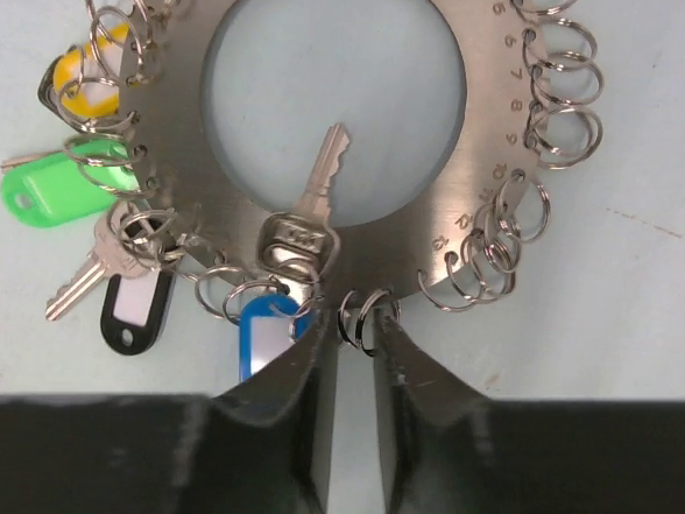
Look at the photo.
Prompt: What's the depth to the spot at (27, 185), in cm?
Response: 16.3 cm.

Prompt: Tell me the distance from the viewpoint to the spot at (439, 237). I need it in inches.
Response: 6.0 in.

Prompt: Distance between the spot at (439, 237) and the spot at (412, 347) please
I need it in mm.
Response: 57 mm.

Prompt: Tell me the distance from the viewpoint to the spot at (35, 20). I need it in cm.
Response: 16.9 cm.

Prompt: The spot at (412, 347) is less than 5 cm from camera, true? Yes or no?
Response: No.

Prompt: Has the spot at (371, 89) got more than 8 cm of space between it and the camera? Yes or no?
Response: Yes.

